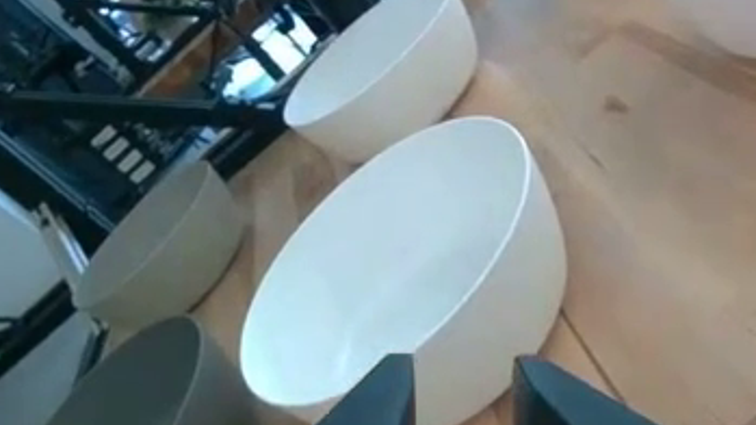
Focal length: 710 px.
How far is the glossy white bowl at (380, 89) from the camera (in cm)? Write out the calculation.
True size ~ 14.1 cm
Opposite edges: (315, 144), (465, 9)
Apparent size = sqrt((465 - 315)**2 + (144 - 9)**2) = 202 px
Distance = focal length * true size / apparent size = 710 * 14.1 / 202 = 49.6 cm
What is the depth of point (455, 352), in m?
0.250
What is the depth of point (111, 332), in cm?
64.8
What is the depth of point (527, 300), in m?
0.266
